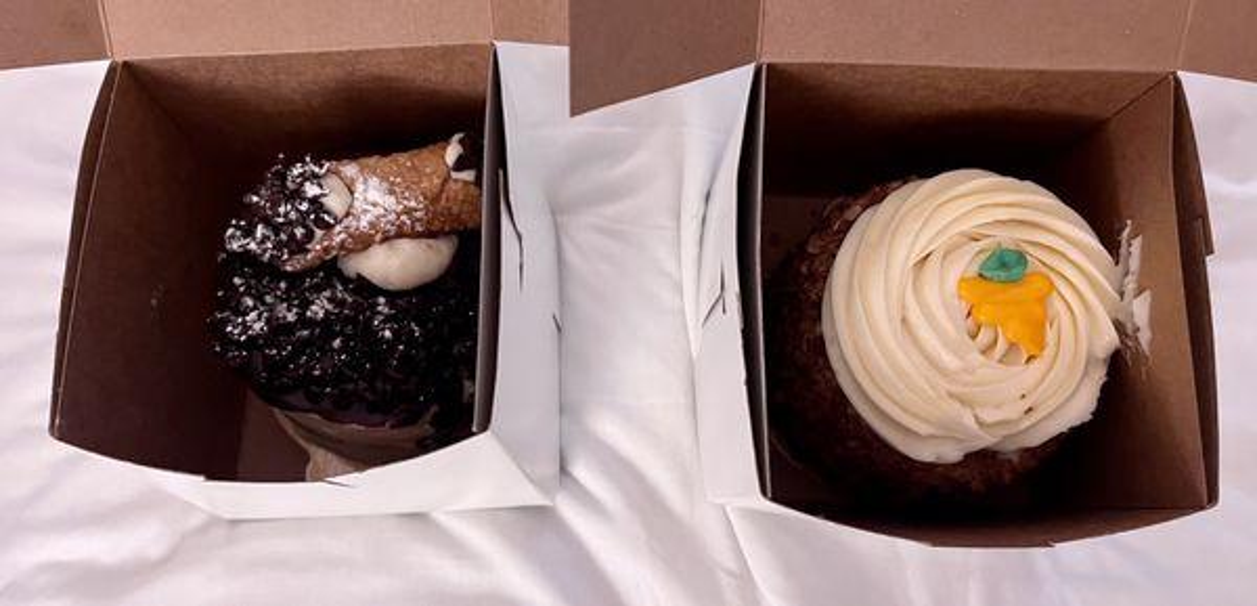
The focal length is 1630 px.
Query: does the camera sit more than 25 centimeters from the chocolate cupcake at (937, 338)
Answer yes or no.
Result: Yes
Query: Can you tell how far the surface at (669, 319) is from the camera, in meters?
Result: 0.428 meters
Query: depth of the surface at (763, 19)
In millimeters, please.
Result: 352 millimeters
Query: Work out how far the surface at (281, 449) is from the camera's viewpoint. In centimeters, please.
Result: 43.0 centimeters
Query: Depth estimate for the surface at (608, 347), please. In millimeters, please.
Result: 425 millimeters
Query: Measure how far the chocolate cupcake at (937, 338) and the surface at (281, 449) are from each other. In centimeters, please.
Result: 17.6 centimeters
